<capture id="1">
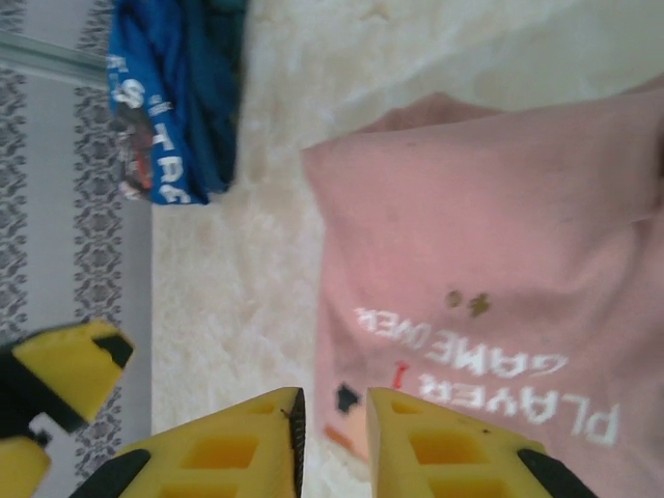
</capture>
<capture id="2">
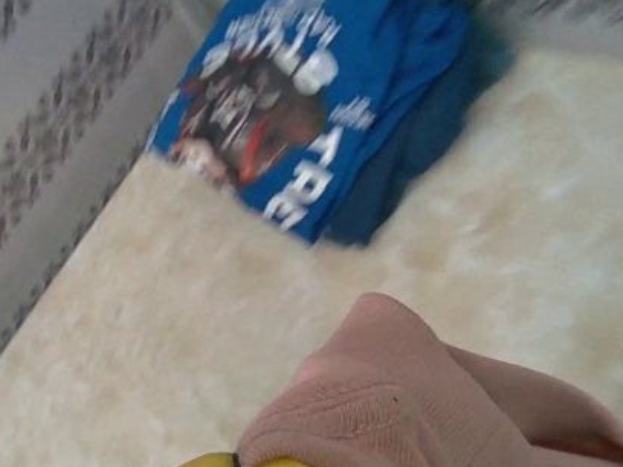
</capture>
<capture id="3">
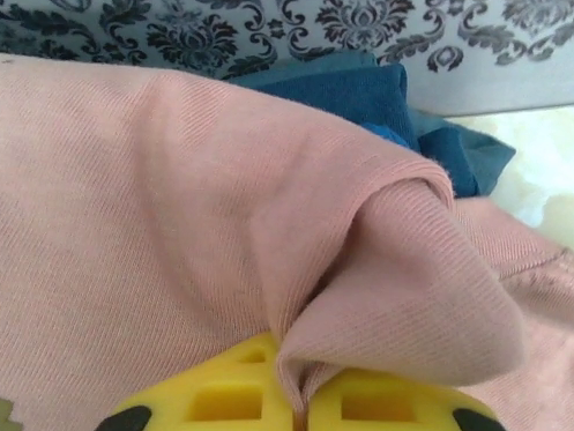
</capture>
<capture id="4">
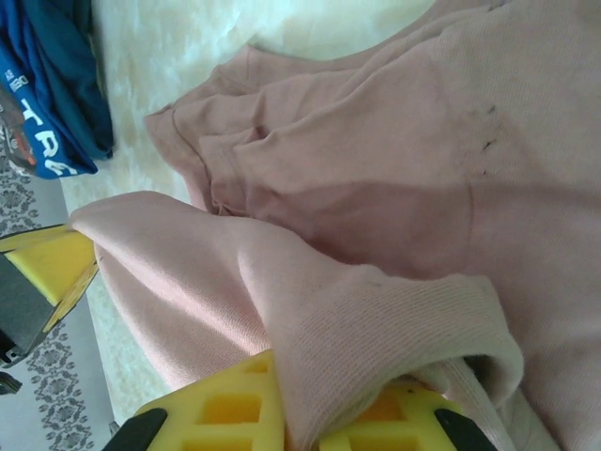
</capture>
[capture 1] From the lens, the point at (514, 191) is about 150 mm away.
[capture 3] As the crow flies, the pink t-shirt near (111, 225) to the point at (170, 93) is 32 mm.
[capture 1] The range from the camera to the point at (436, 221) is 181 mm.
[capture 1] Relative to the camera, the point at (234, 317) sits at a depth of 438 mm.
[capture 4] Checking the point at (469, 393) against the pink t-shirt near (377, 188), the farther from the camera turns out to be the pink t-shirt near (377, 188).
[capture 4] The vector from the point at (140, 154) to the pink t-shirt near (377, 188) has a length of 277 mm.
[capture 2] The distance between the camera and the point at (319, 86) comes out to 482 mm.
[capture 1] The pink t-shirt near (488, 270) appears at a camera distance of 158 mm.
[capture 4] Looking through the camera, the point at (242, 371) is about 78 mm away.
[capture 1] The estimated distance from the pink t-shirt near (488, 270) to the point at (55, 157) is 702 mm.
